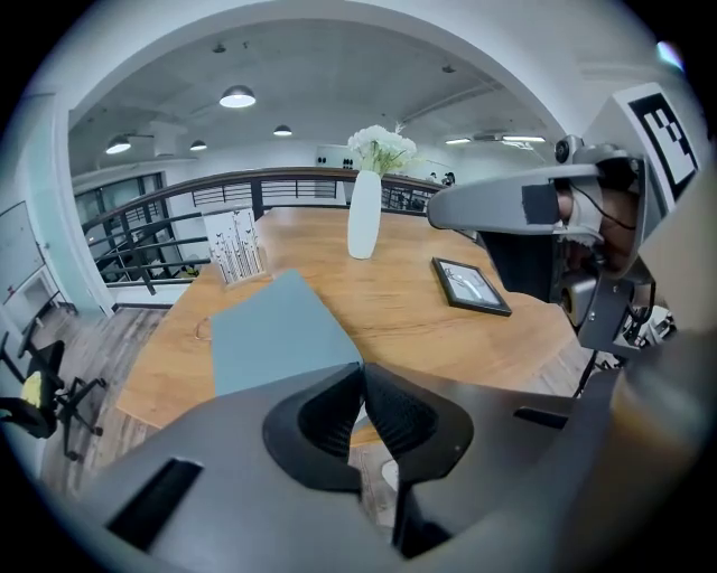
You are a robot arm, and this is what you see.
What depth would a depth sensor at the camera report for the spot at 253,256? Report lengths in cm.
Around 30.2 cm.
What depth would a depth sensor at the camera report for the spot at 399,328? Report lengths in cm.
Around 25.5 cm.
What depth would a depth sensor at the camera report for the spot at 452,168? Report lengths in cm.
Around 533.8 cm.
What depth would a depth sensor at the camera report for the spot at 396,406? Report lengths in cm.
Around 7.3 cm.
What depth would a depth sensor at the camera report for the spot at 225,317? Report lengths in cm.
Around 20.8 cm.
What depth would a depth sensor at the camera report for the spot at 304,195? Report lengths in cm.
Around 551.1 cm.
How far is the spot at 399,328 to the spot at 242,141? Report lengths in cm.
It's about 657.9 cm.
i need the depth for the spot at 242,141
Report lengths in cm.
361.0 cm or so.
